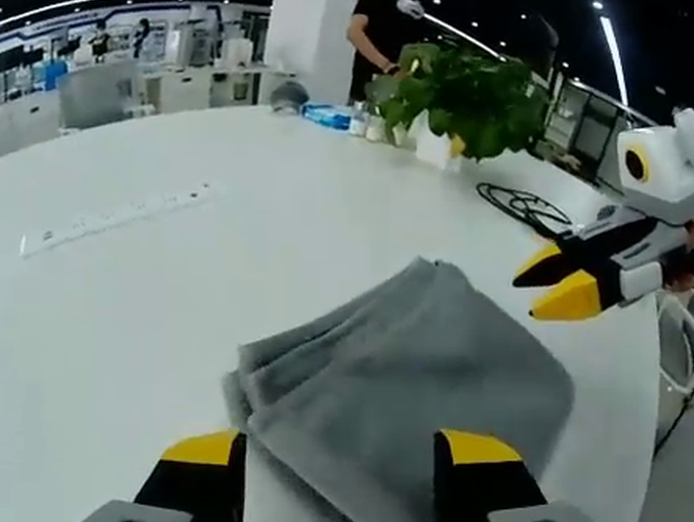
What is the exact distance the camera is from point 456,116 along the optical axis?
57.7 cm

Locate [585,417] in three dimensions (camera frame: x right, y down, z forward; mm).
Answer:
(212, 134, 213)

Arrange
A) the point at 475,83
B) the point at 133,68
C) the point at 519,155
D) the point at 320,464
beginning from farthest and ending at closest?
the point at 133,68 > the point at 519,155 > the point at 475,83 > the point at 320,464

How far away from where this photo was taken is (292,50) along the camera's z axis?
2887 mm

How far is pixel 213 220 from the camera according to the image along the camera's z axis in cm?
35.4

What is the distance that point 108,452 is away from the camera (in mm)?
132

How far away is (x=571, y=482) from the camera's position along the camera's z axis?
0.530 ft

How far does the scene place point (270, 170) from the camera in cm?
50.3

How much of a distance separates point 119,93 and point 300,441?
2.468 metres

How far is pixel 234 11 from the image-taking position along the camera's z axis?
15.139 ft

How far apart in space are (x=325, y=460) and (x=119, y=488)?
121 mm

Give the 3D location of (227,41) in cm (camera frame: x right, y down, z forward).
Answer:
(-119.2, -222.3, 265.1)

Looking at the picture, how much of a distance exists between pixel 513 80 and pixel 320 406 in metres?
0.689

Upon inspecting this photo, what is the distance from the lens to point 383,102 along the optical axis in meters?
0.653

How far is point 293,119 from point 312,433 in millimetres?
856

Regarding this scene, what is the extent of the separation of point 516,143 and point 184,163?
61.0 centimetres

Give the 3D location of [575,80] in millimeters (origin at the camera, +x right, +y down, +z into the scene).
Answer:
(4202, -3469, 4413)

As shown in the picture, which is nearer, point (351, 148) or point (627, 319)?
point (627, 319)

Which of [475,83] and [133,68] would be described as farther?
[133,68]

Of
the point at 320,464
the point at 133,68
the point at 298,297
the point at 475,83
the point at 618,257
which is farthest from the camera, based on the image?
the point at 133,68

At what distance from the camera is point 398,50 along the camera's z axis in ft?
4.530

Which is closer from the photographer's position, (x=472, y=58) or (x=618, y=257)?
(x=618, y=257)

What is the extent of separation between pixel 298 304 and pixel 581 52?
645.3cm
